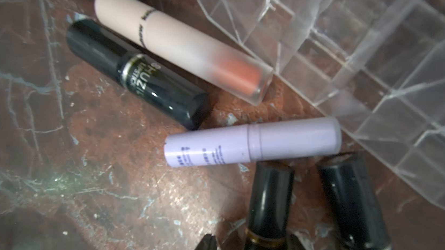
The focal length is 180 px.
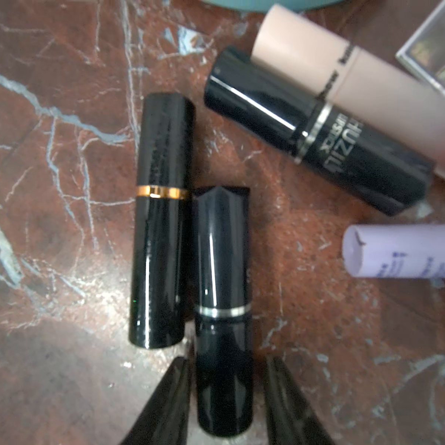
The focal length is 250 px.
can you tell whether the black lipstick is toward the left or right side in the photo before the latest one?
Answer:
Left
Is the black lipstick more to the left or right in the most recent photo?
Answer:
Right
